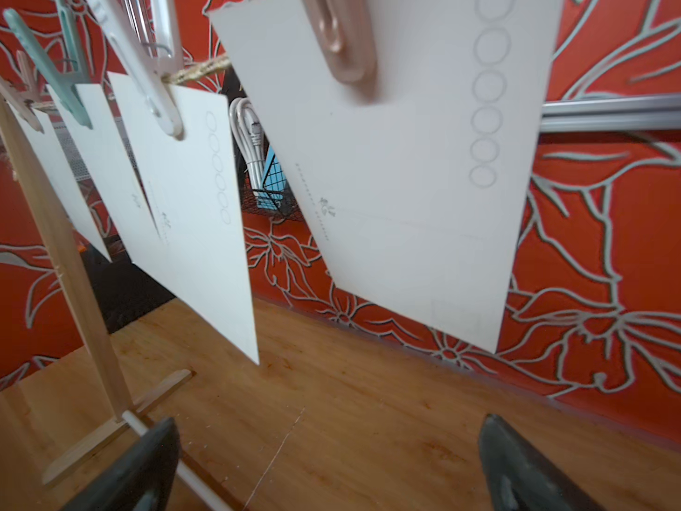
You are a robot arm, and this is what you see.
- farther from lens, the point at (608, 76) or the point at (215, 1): The point at (215, 1)
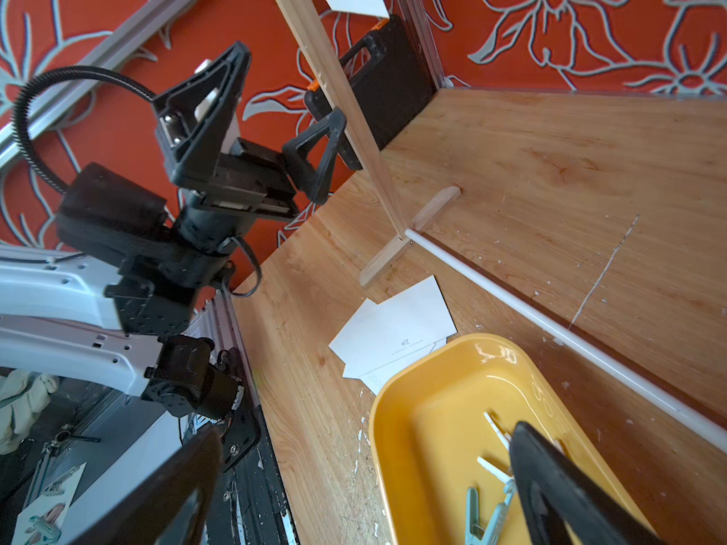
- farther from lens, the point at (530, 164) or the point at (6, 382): The point at (6, 382)
